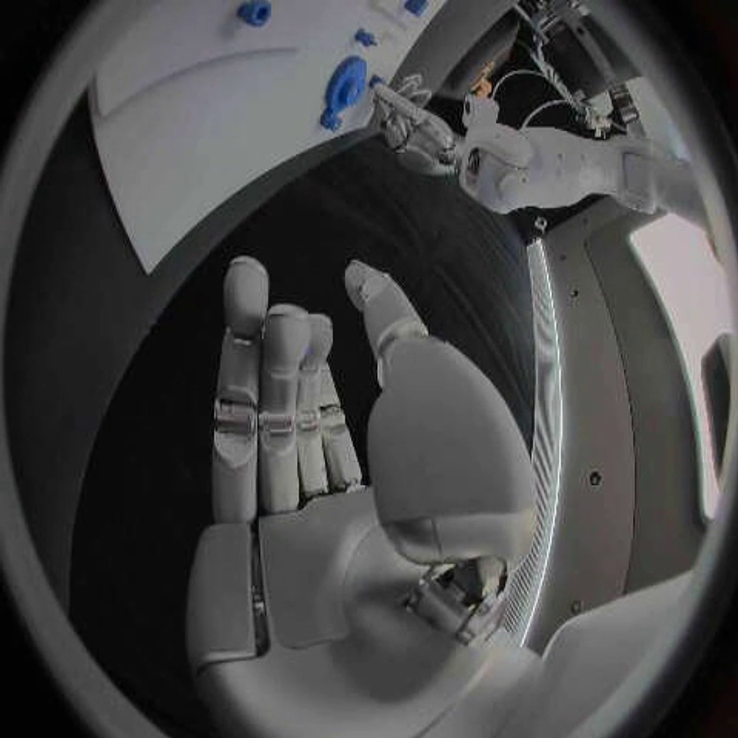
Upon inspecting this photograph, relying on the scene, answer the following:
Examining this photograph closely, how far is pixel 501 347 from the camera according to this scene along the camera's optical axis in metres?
1.262

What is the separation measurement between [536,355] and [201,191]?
2435 mm

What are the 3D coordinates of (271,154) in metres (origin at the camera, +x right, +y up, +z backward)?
(-0.104, 0.186, -0.163)

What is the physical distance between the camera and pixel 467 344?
1018 mm

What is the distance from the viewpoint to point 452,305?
99.4 cm

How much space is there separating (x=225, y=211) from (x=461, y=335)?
3.403ft

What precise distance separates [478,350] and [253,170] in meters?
1.174

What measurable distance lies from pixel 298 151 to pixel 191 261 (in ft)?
0.552

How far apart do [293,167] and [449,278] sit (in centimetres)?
97.6

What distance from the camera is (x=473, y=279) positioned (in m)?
1.186

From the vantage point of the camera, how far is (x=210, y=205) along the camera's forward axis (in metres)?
0.136

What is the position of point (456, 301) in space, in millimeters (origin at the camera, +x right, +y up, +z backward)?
(468, 289, -1029)

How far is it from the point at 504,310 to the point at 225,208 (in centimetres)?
175.2

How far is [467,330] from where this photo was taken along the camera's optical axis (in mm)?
1039

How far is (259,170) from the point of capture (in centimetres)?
16.6

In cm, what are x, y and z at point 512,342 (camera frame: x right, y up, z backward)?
(111.4, 16.2, -139.1)

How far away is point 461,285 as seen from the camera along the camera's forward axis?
108.8 cm

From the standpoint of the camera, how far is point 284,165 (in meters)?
0.199
